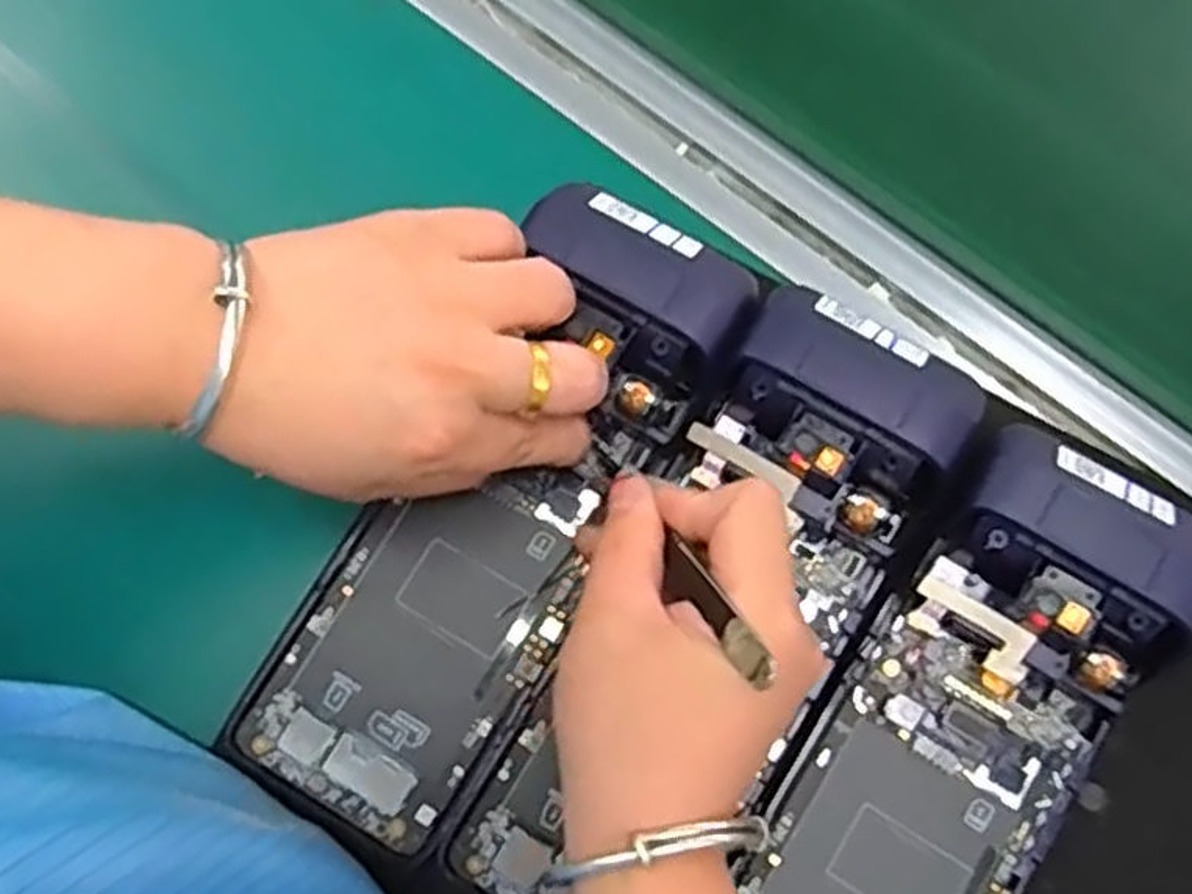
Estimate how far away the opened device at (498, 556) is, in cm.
35.4
